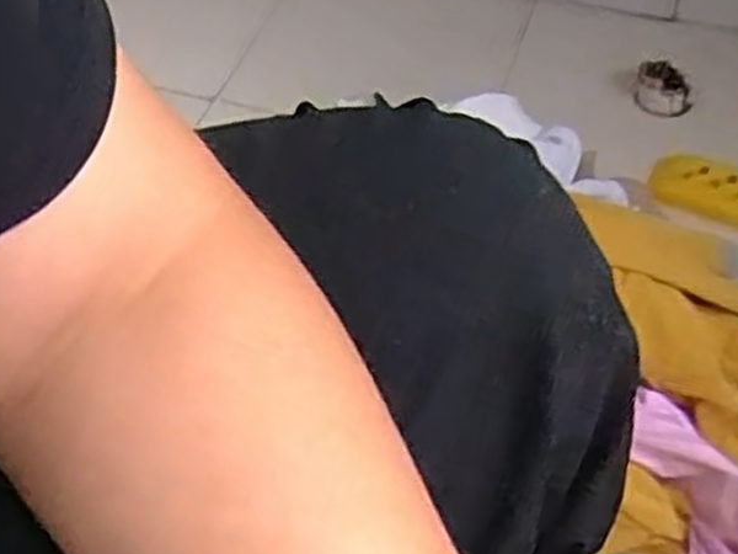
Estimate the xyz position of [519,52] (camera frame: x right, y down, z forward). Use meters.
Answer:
(0.190, -0.285, 1.241)

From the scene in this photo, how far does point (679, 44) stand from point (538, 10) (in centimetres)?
17.2

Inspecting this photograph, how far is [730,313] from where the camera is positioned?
772mm

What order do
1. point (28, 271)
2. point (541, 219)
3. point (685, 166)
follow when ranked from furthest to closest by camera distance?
1. point (685, 166)
2. point (541, 219)
3. point (28, 271)

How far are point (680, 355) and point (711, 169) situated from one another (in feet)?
1.002

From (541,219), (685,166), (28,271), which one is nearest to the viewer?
(28,271)

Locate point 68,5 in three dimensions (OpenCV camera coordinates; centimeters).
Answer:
(-7.5, -6.8, 23.7)

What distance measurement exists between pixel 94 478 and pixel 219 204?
7.8 centimetres

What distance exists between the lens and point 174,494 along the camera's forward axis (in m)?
0.238

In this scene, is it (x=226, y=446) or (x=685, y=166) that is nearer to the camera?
(x=226, y=446)

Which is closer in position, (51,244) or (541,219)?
(51,244)

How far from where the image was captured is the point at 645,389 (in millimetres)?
727

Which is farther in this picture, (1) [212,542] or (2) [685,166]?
(2) [685,166]

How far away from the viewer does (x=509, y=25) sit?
1198 mm

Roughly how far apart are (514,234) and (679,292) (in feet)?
1.515

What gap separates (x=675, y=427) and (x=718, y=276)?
15.3cm

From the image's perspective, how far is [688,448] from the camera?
682 mm

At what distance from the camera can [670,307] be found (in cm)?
74.2

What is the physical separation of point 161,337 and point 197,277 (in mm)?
18

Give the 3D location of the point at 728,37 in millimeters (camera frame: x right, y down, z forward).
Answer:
(415, -277, 1149)

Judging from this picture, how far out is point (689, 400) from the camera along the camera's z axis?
73.0cm

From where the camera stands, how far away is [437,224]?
1.119ft

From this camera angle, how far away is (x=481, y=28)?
1.238m
